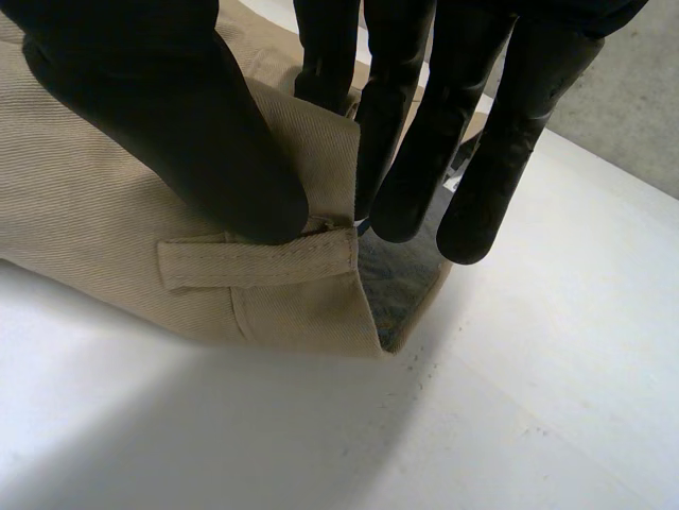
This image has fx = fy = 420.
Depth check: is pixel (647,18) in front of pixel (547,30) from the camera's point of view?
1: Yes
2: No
2: No

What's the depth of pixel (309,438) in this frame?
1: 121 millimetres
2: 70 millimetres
1: 121 millimetres

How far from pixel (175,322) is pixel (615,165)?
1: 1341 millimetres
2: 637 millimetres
2: 637 millimetres

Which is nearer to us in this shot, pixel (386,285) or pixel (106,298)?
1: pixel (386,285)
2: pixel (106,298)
2: pixel (106,298)

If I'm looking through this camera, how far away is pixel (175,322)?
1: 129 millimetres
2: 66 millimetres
1: 129 millimetres

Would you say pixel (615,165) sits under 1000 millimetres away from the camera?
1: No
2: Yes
2: Yes

